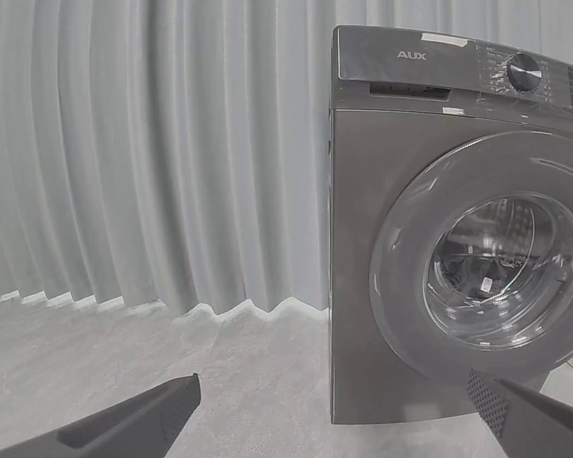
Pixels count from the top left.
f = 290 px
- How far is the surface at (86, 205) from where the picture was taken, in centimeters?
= 103.5
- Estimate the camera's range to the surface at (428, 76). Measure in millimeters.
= 338
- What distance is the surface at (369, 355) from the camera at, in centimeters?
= 51.9
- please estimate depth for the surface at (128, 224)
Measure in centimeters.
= 105.7
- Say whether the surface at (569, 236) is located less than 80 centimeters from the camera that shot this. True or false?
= True
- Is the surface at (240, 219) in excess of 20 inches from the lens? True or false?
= True
